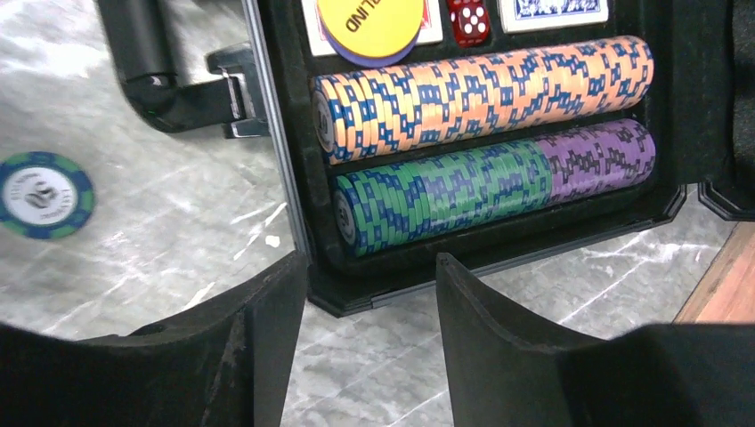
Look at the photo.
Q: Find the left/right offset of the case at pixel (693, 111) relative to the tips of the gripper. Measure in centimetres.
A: right by 16.9 cm
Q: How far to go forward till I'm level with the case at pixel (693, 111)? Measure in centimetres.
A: 8.9 cm
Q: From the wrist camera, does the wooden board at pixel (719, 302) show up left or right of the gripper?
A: right
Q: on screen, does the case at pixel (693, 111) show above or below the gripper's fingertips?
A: above
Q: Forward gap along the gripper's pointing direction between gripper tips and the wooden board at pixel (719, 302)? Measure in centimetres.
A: 5.3 cm
